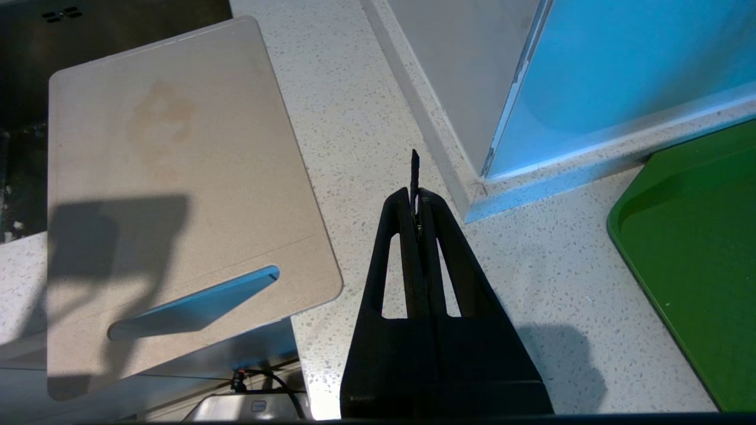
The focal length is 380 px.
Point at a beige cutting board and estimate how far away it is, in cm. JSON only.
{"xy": [170, 194], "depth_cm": 36.9}
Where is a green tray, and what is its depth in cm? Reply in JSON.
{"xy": [697, 254], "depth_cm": 32.3}
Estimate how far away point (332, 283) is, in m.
0.327
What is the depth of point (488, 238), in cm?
34.3
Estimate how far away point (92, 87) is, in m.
0.433
